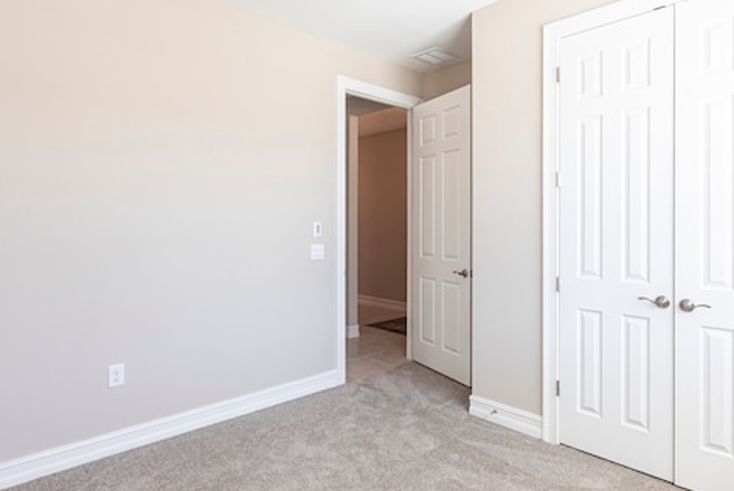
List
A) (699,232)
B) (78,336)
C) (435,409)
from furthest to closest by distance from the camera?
1. (435,409)
2. (78,336)
3. (699,232)

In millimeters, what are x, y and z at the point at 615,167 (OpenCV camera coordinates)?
(1292, -407, 2339)

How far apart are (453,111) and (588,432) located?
94.2 inches

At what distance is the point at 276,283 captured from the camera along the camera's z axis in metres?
3.35

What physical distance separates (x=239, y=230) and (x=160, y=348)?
0.84 metres

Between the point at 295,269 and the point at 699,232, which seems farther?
the point at 295,269

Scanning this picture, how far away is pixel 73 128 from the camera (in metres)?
2.51

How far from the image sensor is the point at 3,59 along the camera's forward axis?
2318mm

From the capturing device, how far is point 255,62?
10.4 feet

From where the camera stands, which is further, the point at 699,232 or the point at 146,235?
the point at 146,235

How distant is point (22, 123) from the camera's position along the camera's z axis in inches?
93.4

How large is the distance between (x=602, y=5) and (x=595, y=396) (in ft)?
6.84

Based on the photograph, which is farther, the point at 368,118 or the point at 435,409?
the point at 368,118

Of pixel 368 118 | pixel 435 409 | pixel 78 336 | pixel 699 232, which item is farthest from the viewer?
pixel 368 118

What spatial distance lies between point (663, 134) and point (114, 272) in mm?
2924

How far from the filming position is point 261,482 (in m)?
2.36

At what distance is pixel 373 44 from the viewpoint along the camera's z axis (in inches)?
142

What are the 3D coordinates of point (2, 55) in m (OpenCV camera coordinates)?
(-1.70, -0.90, 2.31)

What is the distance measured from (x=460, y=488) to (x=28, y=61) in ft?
9.55

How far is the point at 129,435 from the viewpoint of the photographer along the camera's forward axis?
276 cm

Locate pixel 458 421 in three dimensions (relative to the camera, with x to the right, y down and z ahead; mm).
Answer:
(588, 1110, 2985)

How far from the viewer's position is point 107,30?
2590 millimetres

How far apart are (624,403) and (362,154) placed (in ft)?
18.6
